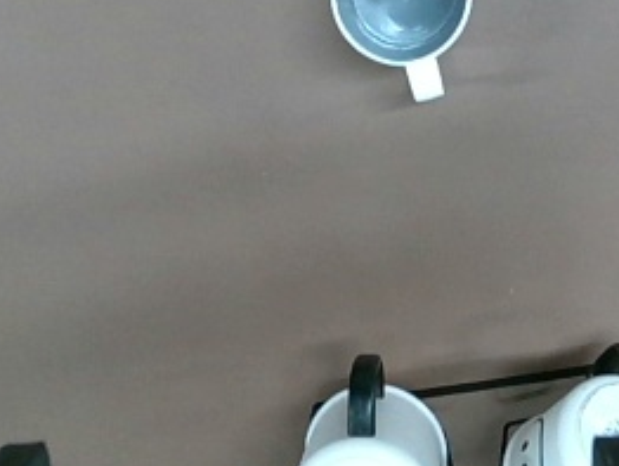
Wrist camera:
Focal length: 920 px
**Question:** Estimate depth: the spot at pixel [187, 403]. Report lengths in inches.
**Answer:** The distance from the camera to the spot at pixel [187, 403] is 27.9 inches.

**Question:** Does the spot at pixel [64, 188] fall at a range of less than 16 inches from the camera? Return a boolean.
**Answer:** false

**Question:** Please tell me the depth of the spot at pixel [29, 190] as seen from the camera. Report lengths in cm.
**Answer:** The distance from the camera to the spot at pixel [29, 190] is 68.1 centimetres.

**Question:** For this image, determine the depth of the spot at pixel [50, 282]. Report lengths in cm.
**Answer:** The spot at pixel [50, 282] lies at roughly 69.9 centimetres from the camera.

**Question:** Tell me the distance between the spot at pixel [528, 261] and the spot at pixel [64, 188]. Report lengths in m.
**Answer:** The actual distance between the spot at pixel [528, 261] and the spot at pixel [64, 188] is close to 0.336 metres.

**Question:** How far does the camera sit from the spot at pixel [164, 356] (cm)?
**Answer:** The depth of the spot at pixel [164, 356] is 70.2 centimetres.

